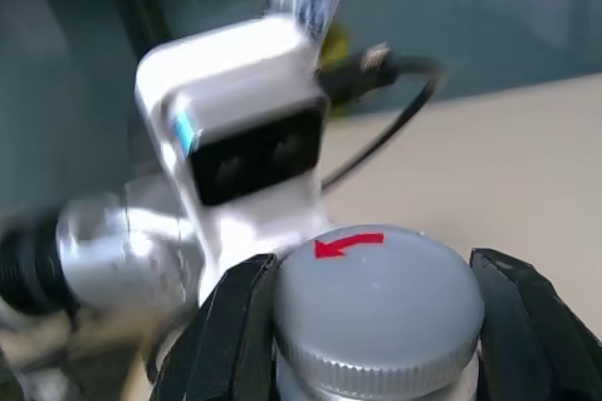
The Euclidean distance from the grey cap to the red arrow measures 1 inch.
In reality, the grey cap is 2 inches wide.
